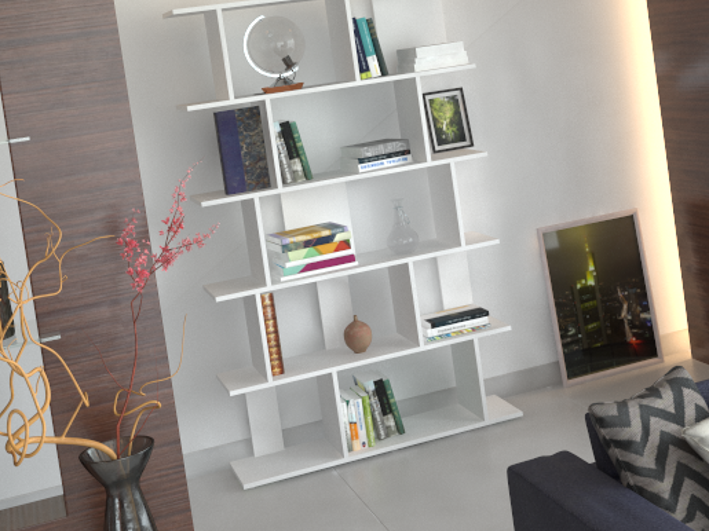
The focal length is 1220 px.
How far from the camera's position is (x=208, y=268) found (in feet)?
16.2

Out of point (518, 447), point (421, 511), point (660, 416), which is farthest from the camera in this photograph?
point (518, 447)

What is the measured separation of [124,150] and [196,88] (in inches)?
119

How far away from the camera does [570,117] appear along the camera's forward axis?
5272mm

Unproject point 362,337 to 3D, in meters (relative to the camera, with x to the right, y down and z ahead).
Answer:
(0.04, 0.28, 4.89)

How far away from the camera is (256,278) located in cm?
486

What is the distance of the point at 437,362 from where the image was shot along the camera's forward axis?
17.2ft

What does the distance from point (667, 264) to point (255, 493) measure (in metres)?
2.11

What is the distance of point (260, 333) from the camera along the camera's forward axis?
470 centimetres

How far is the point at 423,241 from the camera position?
513 cm

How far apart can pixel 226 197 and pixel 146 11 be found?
0.81 m

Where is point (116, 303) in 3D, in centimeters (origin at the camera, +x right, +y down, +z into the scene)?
(-35, 5, 189)

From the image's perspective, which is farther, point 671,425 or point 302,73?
point 302,73

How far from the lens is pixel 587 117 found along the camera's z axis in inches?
208

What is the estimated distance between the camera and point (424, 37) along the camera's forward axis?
5.01 metres

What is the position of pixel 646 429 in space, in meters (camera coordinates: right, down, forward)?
(0.69, 0.39, 2.90)

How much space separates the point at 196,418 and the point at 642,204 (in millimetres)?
2138

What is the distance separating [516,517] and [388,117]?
7.44ft

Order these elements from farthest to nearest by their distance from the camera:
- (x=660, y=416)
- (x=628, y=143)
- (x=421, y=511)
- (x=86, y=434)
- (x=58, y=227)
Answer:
(x=628, y=143) > (x=421, y=511) > (x=660, y=416) > (x=86, y=434) > (x=58, y=227)

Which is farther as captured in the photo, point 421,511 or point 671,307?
point 671,307

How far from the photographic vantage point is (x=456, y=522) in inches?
164

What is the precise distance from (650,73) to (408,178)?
1238 millimetres

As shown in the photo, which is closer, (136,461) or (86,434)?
(86,434)
